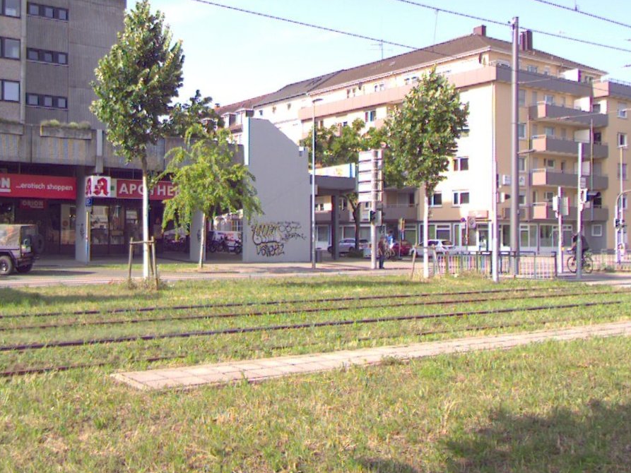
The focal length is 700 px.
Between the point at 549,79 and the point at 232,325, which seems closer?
the point at 232,325

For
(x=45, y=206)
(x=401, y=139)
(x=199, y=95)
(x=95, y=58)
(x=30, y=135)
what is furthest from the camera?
(x=199, y=95)

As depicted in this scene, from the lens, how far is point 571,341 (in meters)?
9.16

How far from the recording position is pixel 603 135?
69.9 meters

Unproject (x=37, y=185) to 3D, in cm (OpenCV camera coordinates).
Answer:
(-1409, -248, 3355)

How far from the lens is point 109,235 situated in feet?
140

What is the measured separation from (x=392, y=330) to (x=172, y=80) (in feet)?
31.9

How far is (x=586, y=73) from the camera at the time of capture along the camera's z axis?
7427cm

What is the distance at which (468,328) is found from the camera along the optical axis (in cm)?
1040

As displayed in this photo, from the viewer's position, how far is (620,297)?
1621cm

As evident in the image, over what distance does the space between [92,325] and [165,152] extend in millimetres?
28375

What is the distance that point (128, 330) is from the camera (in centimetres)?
934

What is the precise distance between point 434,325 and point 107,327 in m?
4.61

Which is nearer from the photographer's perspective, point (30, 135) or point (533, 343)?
point (533, 343)

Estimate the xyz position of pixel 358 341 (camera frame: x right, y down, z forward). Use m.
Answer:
(0.48, 1.23, 8.82)

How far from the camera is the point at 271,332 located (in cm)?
946

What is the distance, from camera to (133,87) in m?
15.7

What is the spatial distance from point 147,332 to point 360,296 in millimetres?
6777

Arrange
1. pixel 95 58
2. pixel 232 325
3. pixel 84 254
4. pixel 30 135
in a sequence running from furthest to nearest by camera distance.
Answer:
pixel 84 254 → pixel 30 135 → pixel 95 58 → pixel 232 325

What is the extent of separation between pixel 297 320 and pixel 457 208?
54.7 meters

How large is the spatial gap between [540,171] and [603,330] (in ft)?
182

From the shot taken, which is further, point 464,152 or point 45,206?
point 464,152

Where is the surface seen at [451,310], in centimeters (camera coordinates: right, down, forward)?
(231, 123, 1299)
